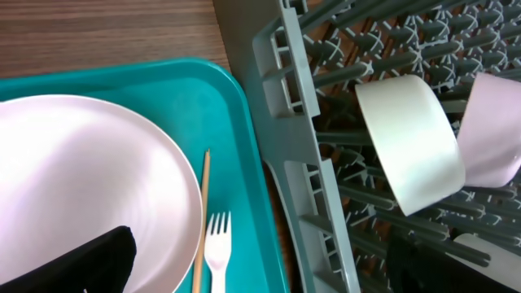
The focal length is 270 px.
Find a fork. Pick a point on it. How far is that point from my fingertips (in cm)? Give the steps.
Where the fingertips would meet: pixel (258, 240), depth ≈ 9.5 cm
Fork: pixel (217, 242), depth ≈ 24.0 cm
Forward = object depth − fingertip depth = 24.0 − 9.5 = 14.5 cm
Right of the fingertips ≈ -3.9 cm
Down from the fingertips ≈ 5.3 cm
Straight-line distance = √(forward² + right² + down²) = √(14.5² + (-3.9)² + 5.3²) = 15.9 cm
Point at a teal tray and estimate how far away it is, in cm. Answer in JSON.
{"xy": [181, 92], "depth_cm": 23.0}
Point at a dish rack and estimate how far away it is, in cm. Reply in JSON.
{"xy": [312, 48], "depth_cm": 26.3}
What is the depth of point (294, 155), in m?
0.195
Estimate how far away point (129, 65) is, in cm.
20.0
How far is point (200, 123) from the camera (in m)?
0.237
